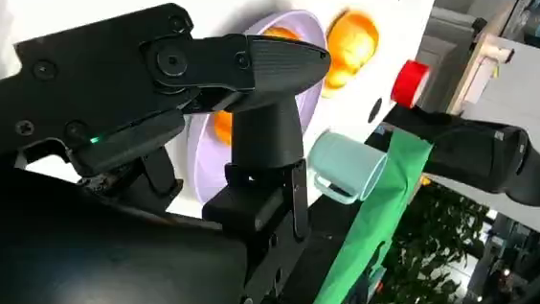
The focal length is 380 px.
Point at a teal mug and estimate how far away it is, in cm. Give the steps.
Location: (339, 167)
Edge pixels: (330, 197), (355, 141)
Apparent span = √((355 - 330)² + (197 - 141)²) = 61 px
Actual span ≈ 9.4 cm
Depth = focal length × actual span / apparent span = 380 × 9.4 / 61 = 58.6 cm
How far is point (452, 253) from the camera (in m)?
4.16
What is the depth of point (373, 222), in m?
1.02
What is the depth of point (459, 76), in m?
2.18
